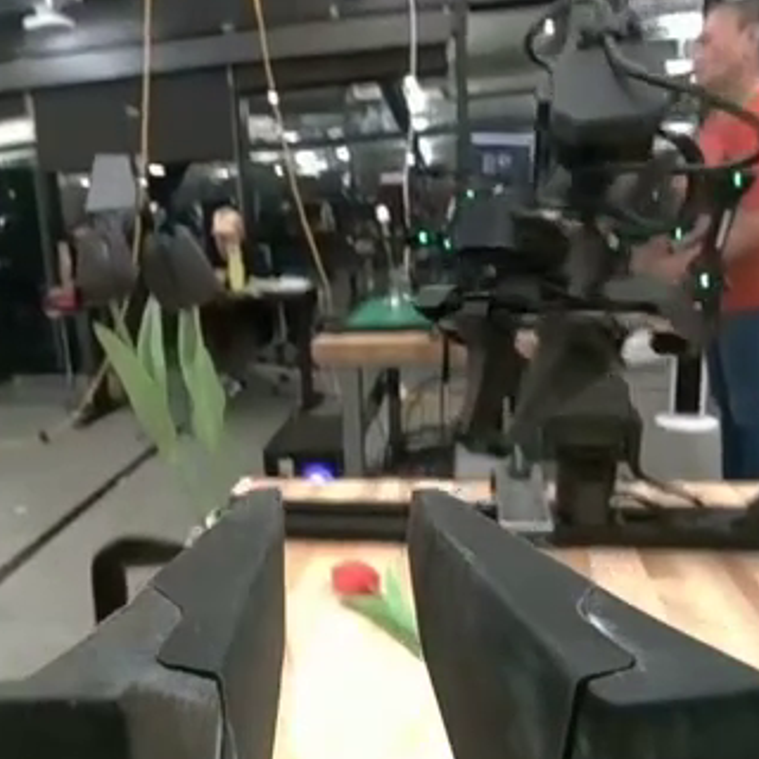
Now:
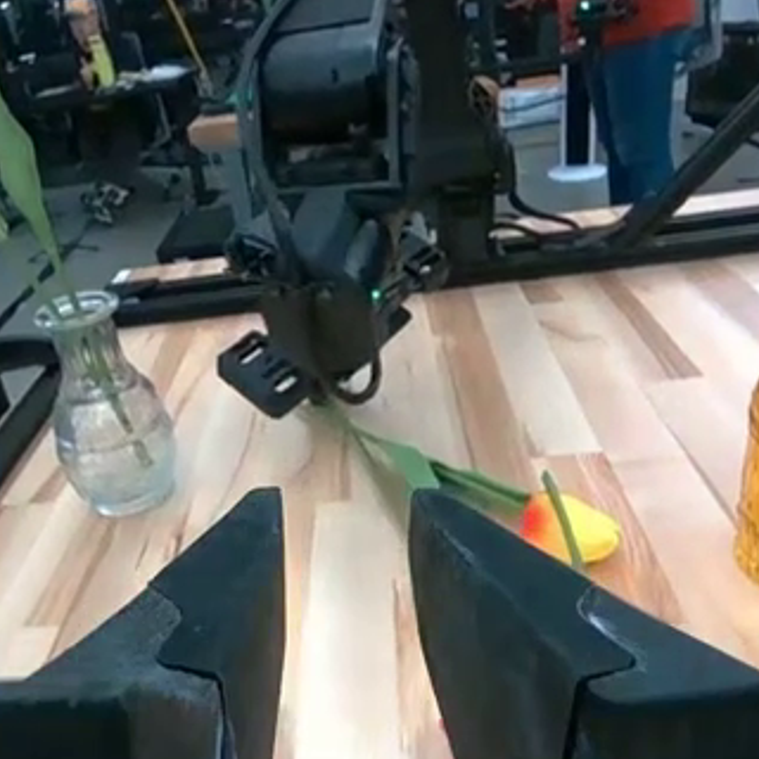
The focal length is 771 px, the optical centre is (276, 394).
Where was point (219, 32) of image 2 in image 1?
[342, 250]
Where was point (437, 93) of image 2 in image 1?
[570, 370]
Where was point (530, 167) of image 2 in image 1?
[637, 410]
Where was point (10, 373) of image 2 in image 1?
[135, 568]
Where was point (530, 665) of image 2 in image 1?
on the gripper
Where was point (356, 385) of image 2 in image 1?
hidden
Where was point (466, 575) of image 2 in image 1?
on the gripper
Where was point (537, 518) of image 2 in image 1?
out of view
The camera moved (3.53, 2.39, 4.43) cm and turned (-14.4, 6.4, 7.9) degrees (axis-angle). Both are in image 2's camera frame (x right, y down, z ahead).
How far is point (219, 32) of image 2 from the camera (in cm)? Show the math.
Match in image 1: (342, 250)
Lens distortion: small
With the camera's turn undone = (342, 250) rotated by (14.4, -6.4, -7.9) degrees = (221, 33)
Parallax in x = 221 - 219 = 2 px, too small to triangulate
Depth by eye ≈ 397.8 cm
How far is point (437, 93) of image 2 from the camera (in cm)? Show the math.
Match in image 1: (570, 370)
Lens distortion: small
With the camera's turn undone = (570, 370) rotated by (14.4, -6.4, -7.9) degrees = (466, 140)
Parallax in y = 140 - 93 = 47 px
Pixels from centre = 140 - 394 = -254 px
Depth = (focal length × move down - pixels from centre × move ahead) / parallax = (771 × 2.39 - (-254) × 4.43) / 47 = (1842.69 - (-1125.22)) / 47 = 2967.91 / 47 = 63.1 cm
